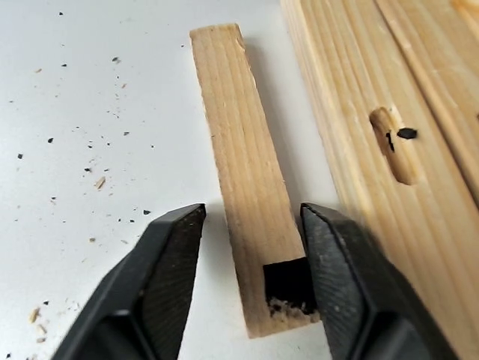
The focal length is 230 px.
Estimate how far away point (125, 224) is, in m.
0.10
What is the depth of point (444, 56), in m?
0.11
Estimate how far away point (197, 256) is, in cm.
9.3
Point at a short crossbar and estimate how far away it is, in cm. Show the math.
Location: (231, 112)
Edge pixels: (223, 25), (282, 331)
Apparent size = sqrt((282 - 223)^2 + (331 - 25)^2) = 312 px
Physical size ≈ 15.3 cm
Depth = focal length * physical size / apparent size = 230 * 15.3 / 312 = 11.3 cm
